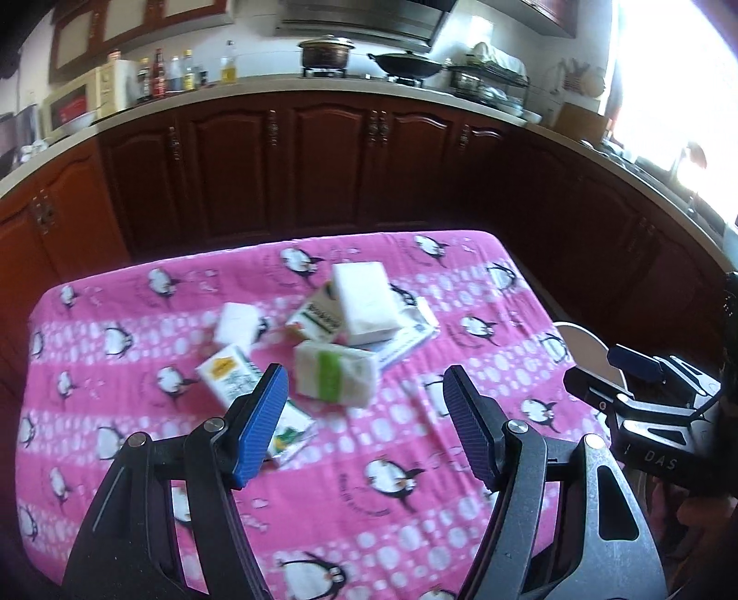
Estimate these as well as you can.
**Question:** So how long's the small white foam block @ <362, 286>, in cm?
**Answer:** 9.1 cm.

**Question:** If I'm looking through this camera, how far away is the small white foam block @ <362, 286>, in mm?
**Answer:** 309 mm.

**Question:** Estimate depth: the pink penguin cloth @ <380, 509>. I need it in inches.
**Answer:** 7.7 in.

